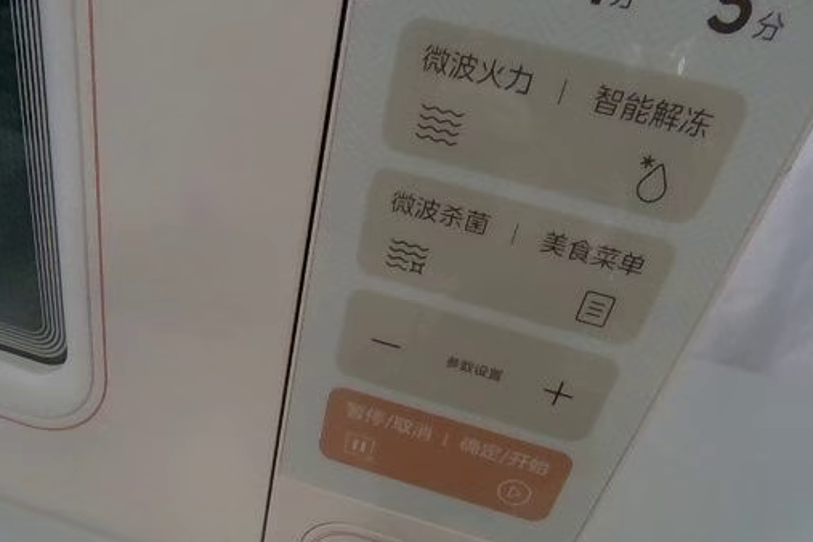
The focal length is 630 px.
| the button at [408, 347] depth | 5.5 in. |
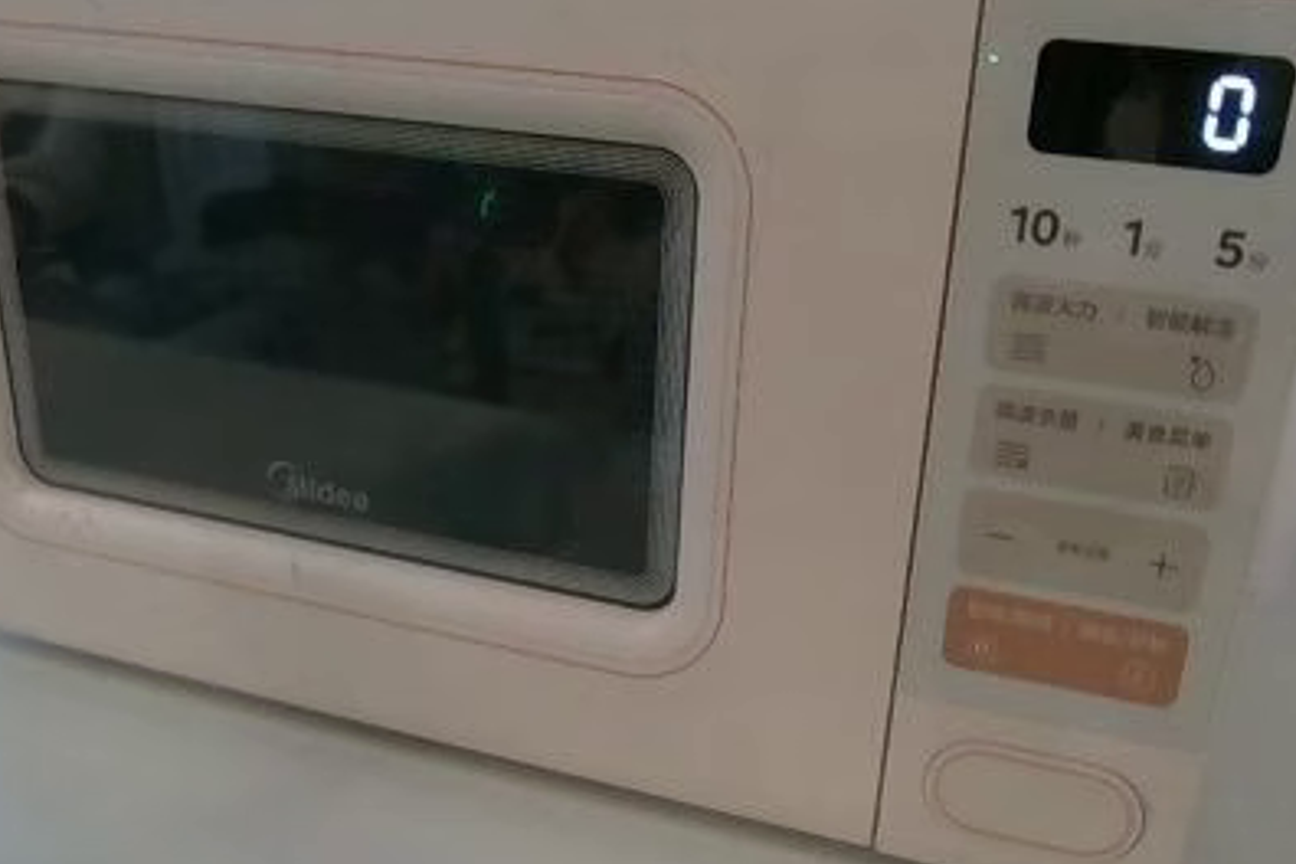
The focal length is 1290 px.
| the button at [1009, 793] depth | 13.4 in. |
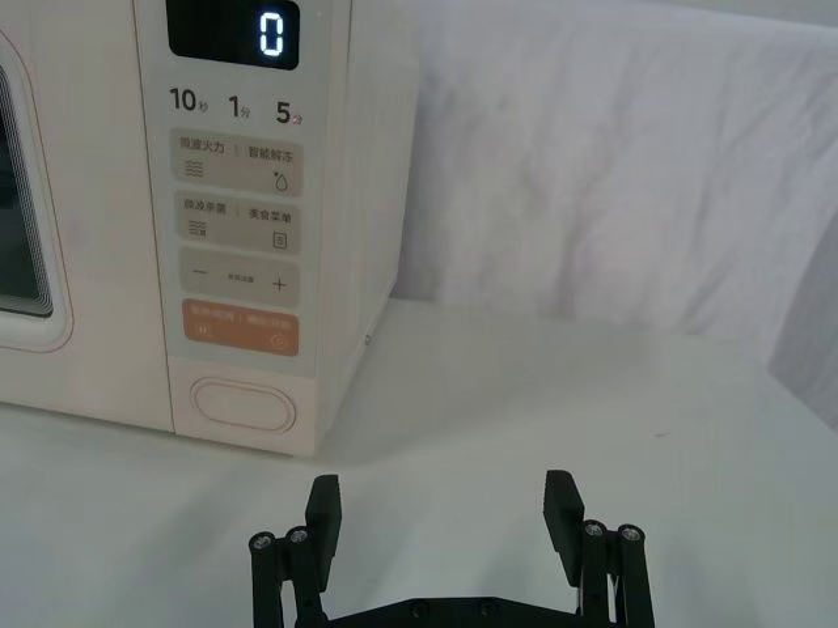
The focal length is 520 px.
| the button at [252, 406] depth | 10.6 in. |
